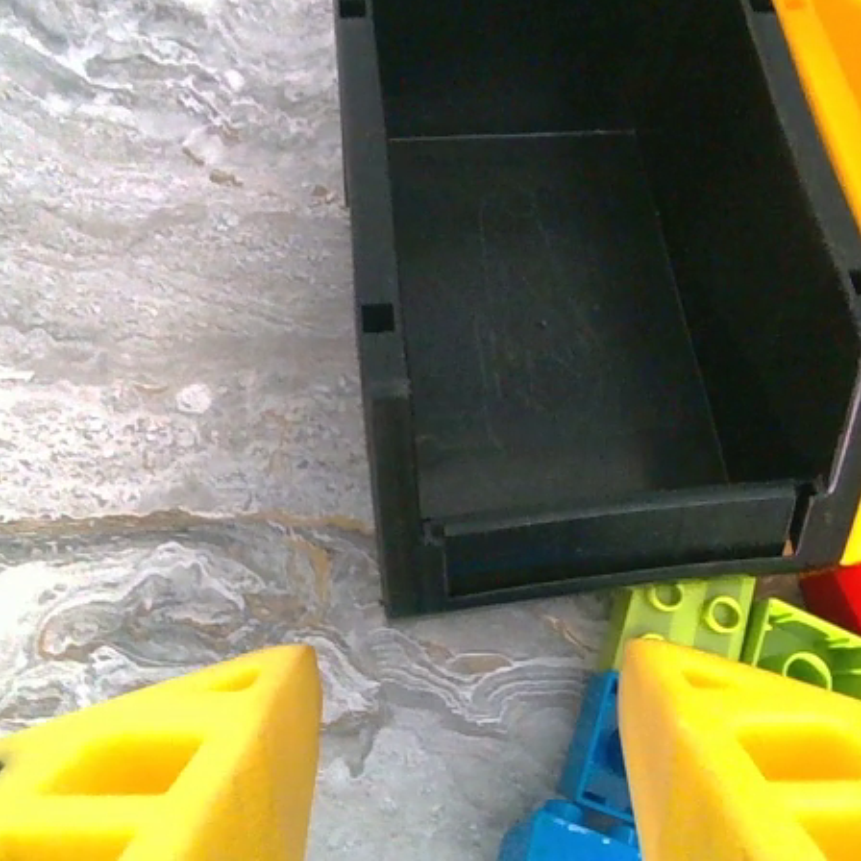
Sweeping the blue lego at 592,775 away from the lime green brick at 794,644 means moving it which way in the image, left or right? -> left
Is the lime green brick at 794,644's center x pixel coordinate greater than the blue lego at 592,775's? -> yes
